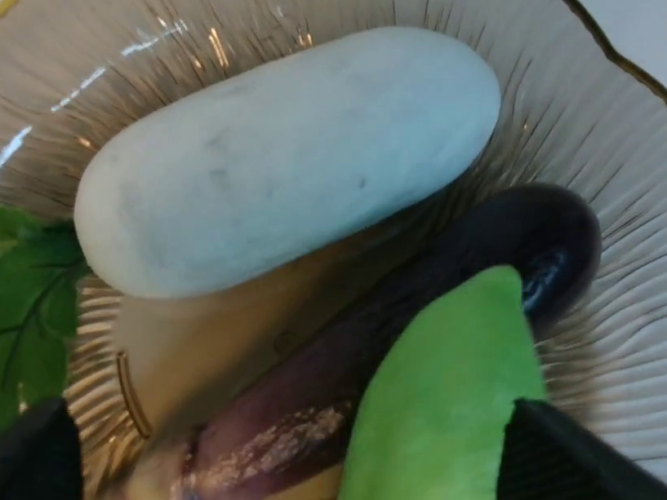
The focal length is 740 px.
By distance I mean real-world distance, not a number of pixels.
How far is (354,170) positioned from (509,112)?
0.283ft

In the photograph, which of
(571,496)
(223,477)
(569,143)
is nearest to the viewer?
(571,496)

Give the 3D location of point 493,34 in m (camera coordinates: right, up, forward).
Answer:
(0.059, 0.079, 0.281)

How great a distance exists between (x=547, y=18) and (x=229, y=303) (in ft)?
0.527

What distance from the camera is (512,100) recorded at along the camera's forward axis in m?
0.268

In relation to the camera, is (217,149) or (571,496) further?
(217,149)

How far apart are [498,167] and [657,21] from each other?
9.3 centimetres

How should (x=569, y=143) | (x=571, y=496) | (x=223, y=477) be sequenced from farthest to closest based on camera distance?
(x=569, y=143) → (x=223, y=477) → (x=571, y=496)

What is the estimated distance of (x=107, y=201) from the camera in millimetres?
200

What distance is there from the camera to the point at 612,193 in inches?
9.90

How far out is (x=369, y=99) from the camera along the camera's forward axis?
0.212 metres

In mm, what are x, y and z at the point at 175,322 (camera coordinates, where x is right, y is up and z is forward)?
(-51, -24, 236)

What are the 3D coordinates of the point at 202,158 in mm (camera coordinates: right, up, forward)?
(-36, 25, 200)

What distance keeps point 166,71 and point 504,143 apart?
0.117m

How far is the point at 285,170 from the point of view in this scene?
0.652 ft

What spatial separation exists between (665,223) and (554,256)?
0.052m

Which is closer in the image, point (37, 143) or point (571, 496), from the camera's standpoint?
point (571, 496)

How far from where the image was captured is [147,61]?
236 mm

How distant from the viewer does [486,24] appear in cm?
28.2

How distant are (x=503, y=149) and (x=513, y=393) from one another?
10.8 cm

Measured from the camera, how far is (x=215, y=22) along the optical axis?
0.245 m

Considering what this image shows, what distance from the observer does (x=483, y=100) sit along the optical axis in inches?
8.99
